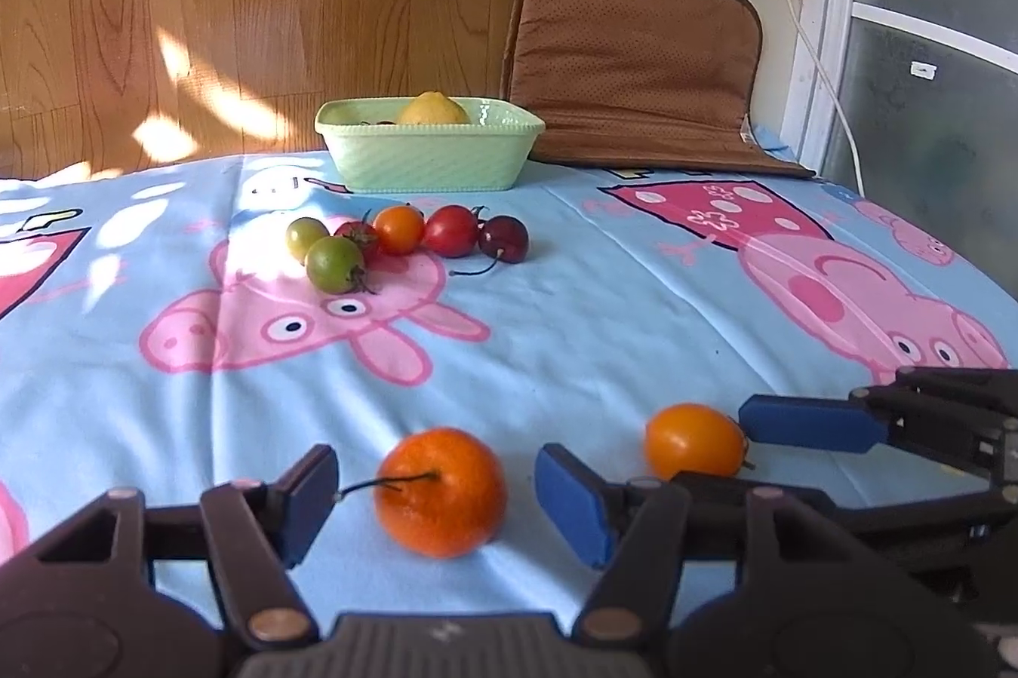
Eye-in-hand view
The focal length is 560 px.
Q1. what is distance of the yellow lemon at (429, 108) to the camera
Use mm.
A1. That's 445 mm.

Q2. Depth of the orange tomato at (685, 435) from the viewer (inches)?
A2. Approximately 6.7 in.

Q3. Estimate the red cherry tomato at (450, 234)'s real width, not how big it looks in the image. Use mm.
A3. 29 mm, roughly.

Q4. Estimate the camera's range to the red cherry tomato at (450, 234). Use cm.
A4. The camera is 30.1 cm from the red cherry tomato at (450, 234).

